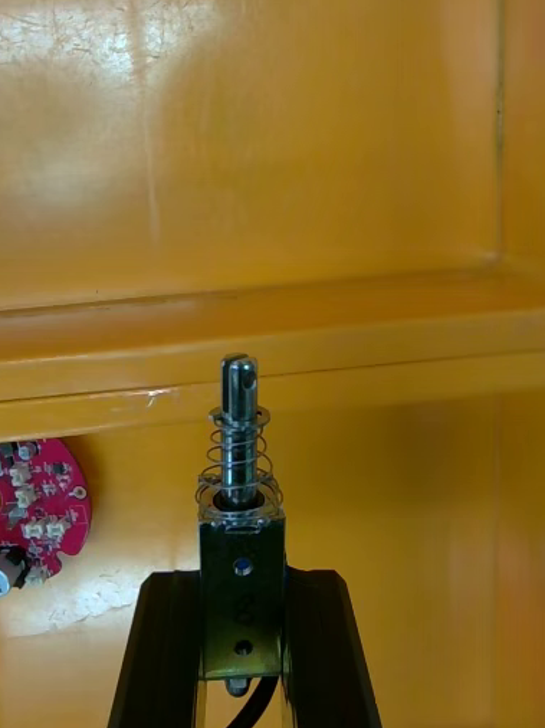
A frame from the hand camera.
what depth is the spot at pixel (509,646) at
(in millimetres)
Roughly 304 millimetres.
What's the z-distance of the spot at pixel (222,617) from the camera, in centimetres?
Roughly 9.7 centimetres.
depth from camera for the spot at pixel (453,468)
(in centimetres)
Roughly 28.8 centimetres.
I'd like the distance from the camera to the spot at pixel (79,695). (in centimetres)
Roughly 31.4 centimetres.
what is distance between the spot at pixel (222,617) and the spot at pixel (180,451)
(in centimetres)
Roughly 18.0 centimetres.
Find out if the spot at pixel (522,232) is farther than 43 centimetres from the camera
No.
